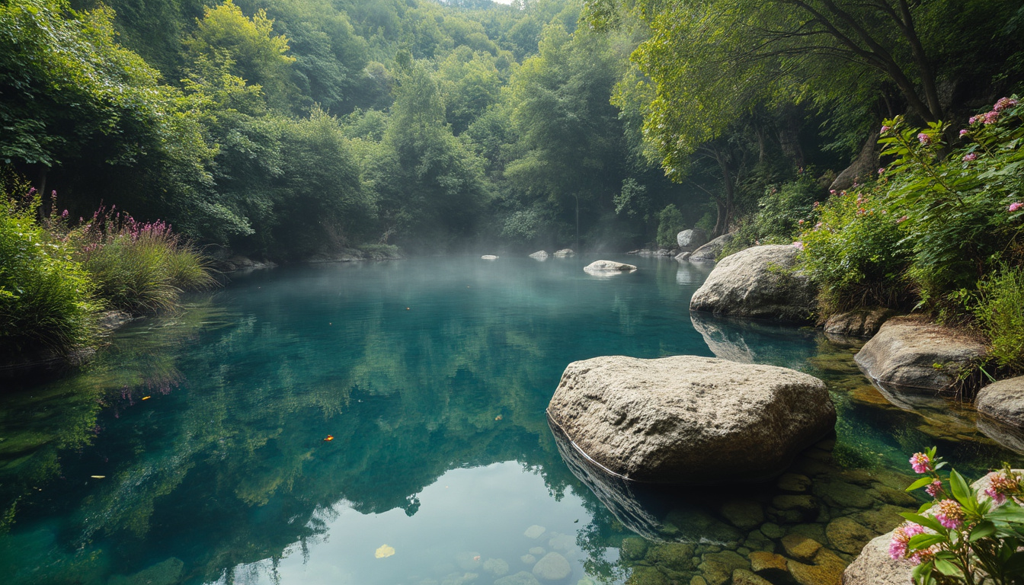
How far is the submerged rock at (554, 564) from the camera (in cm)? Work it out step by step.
Opposite edges: (532, 570), (571, 570)
Actual span ≈ 19.2 cm
Span in the image = 571 - 532 = 39 px
Focal length ≈ 430 px
Depth = focal length * actual span / span in the image = 430 * 19.2 / 39 = 211.7 cm
